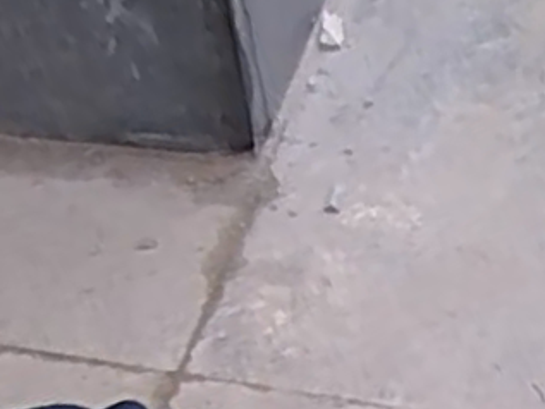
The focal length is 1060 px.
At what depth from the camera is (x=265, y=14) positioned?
3.346 feet

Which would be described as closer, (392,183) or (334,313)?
(334,313)

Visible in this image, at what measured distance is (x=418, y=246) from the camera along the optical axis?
0.925m

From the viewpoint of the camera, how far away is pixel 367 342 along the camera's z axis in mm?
861

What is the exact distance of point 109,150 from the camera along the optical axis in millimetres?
1065

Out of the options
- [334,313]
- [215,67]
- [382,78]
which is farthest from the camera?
[382,78]

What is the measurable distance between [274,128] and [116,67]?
0.539 ft

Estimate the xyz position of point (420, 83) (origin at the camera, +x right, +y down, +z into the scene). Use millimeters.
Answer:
(152, -125, 1087)

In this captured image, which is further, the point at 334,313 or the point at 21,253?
the point at 21,253

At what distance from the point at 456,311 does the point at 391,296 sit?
57 mm

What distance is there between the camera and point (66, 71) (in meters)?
1.016

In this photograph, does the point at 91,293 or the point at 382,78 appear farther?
the point at 382,78

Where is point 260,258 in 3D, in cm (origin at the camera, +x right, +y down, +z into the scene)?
(-1.0, 4.8, 93.4)

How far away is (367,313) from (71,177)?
0.342m

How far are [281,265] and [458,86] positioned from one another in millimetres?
292

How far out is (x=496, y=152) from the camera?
1005 millimetres

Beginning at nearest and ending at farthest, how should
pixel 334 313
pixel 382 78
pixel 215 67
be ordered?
1. pixel 334 313
2. pixel 215 67
3. pixel 382 78

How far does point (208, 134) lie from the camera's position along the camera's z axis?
3.341 feet

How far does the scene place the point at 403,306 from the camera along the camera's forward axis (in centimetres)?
88.0

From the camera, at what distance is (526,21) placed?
1.126 metres

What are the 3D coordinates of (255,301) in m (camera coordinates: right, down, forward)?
(-0.014, 0.082, 0.899)

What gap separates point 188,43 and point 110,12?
0.072 metres

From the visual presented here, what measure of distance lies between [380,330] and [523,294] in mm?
124
